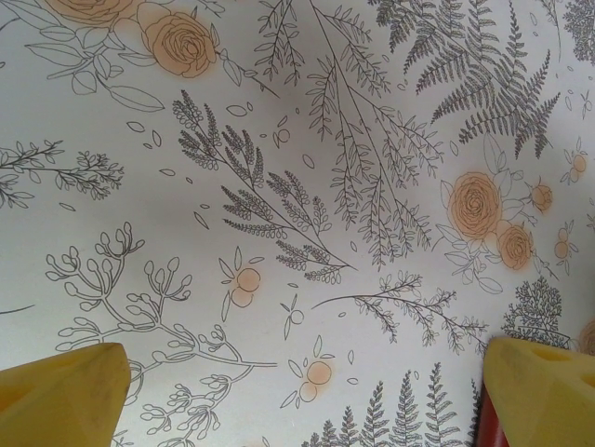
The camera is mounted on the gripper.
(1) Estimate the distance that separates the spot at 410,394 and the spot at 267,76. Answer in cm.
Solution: My estimate is 17.7 cm.
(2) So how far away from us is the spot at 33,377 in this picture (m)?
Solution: Looks like 0.067 m.
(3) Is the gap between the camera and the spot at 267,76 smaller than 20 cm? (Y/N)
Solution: Y
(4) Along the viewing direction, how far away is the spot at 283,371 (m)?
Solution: That's 0.167 m.
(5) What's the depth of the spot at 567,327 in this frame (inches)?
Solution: Somewhere near 9.4 in.
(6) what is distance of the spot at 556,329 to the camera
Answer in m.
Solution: Roughly 0.236 m from the viewpoint.
